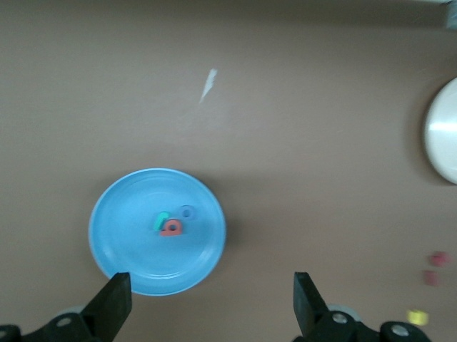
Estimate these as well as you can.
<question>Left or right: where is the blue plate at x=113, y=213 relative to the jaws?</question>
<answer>Left!</answer>
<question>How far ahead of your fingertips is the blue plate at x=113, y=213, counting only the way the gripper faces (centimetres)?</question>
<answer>Around 25.3 cm to go.</answer>
